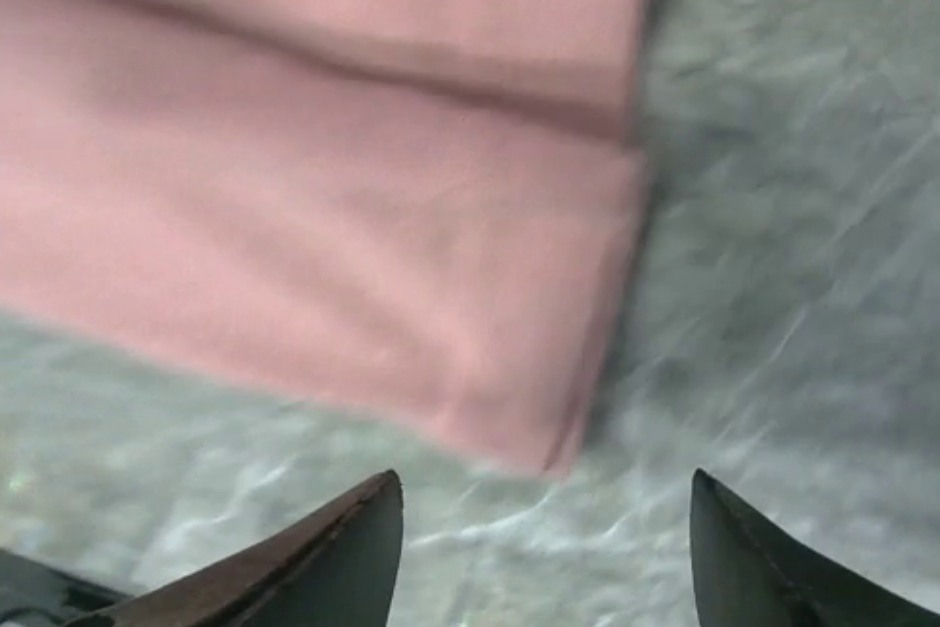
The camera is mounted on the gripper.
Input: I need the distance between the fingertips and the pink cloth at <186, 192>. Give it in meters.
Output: The gap is 0.09m.
